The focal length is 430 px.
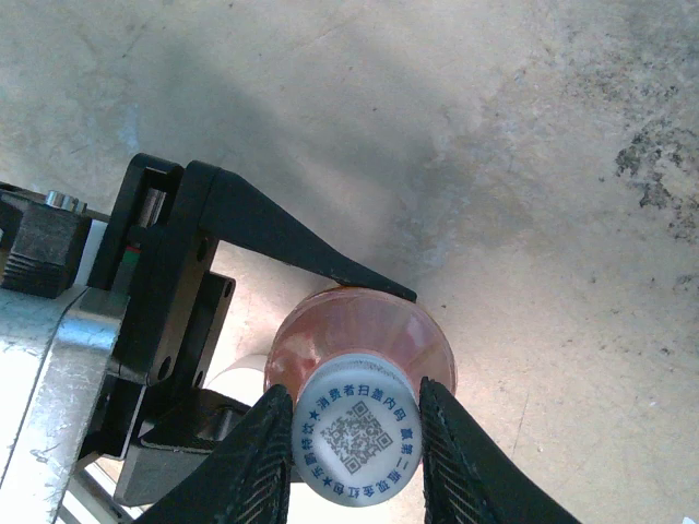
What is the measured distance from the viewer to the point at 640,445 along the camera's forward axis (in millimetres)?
265

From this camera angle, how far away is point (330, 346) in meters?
0.13

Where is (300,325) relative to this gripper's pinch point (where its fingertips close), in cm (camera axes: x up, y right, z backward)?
(1.1, -1.7, -4.3)

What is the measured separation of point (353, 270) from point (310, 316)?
2.1 cm

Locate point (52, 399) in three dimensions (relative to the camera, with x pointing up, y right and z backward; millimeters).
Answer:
(-23, -48, -69)

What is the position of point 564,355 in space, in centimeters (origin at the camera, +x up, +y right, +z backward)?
(-6.1, 13.6, -27.0)

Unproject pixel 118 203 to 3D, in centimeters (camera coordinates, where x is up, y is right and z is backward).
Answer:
(1.7, -7.0, -13.0)

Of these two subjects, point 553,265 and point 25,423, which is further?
point 553,265

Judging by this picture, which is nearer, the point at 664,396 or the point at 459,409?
the point at 459,409

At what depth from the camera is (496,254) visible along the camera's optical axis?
27.6cm

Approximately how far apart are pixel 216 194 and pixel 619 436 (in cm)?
28.2

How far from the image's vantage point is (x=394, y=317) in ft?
0.46

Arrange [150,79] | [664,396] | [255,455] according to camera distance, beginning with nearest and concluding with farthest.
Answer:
[255,455] → [664,396] → [150,79]

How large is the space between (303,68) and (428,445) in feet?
0.87

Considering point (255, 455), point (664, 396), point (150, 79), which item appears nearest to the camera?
point (255, 455)

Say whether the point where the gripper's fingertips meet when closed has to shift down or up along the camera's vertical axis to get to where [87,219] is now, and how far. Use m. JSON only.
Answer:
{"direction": "up", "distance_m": 0.040}

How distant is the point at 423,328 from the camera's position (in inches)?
5.54

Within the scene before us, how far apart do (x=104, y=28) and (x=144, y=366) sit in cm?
28.5

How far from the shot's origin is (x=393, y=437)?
0.292 feet

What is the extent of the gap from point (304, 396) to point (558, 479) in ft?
0.82

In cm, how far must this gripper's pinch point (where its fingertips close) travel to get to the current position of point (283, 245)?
6.0

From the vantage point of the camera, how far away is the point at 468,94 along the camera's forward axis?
0.923 ft

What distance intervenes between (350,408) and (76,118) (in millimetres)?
312

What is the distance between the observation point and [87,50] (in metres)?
0.30

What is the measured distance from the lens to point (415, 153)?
282mm

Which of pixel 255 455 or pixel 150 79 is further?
pixel 150 79

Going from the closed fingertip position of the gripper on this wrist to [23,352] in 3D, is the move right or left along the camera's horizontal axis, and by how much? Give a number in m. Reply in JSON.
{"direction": "left", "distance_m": 0.053}
